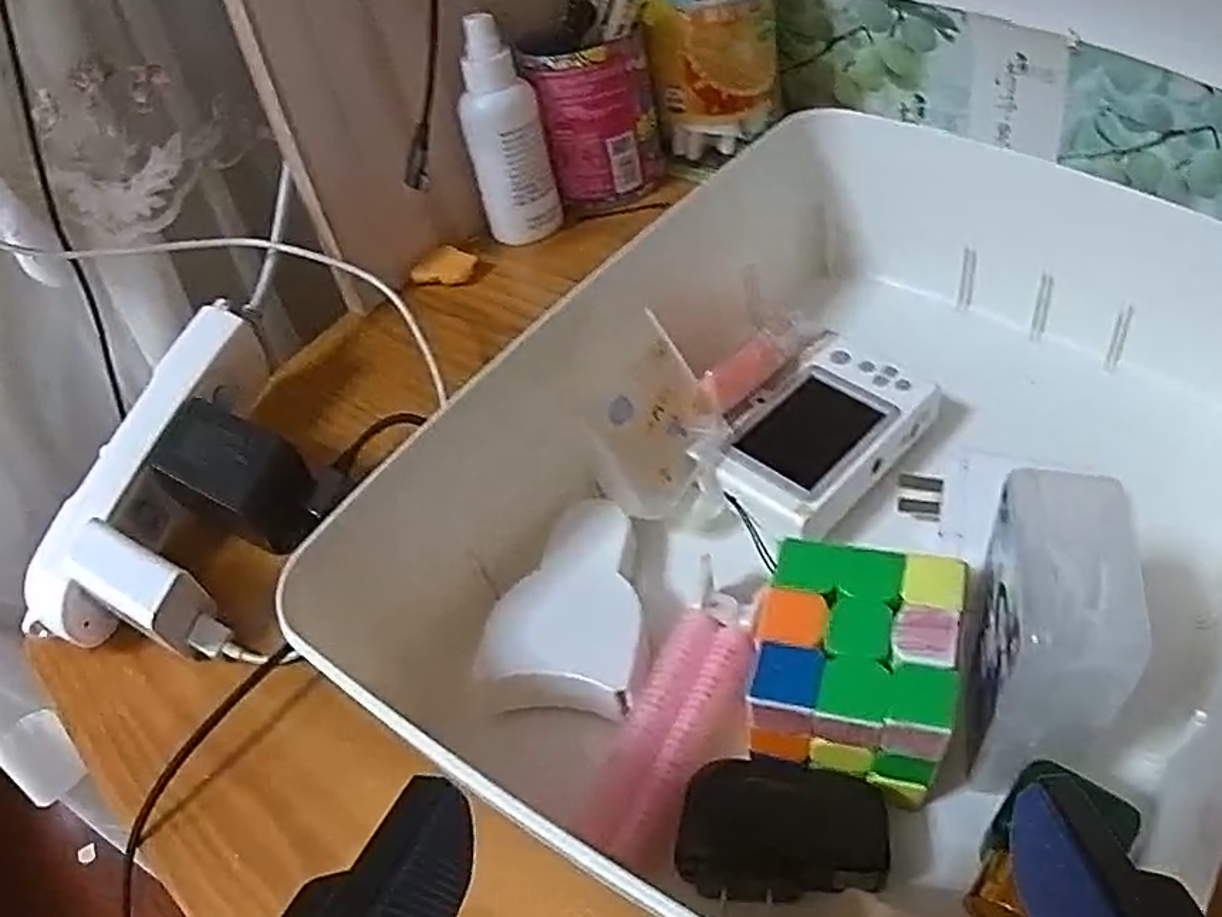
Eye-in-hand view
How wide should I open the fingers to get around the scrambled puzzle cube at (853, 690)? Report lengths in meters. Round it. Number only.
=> 0.05
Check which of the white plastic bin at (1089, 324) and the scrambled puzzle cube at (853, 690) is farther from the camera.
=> white plastic bin
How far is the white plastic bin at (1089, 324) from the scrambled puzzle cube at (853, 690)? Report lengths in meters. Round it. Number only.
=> 0.23
